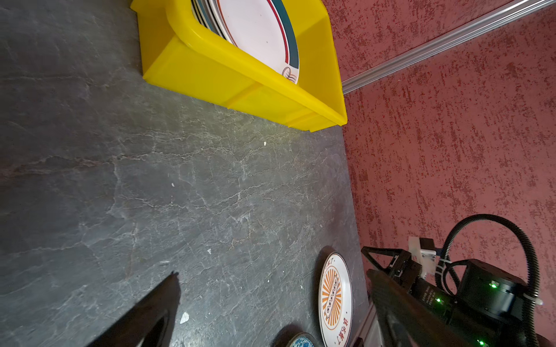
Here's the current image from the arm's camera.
sideways and up-down end effector shift to the yellow plastic bin seen at x=241, y=81: 1 in to the left, then 3 in up
wrist image vertical delta from the gripper's centerline to the orange sunburst plate seen at x=335, y=297: 13 in down
depth of the orange sunburst plate seen at x=335, y=297: 17 in
the orange sunburst plate seen at x=335, y=297 side relative to gripper (left/right): right
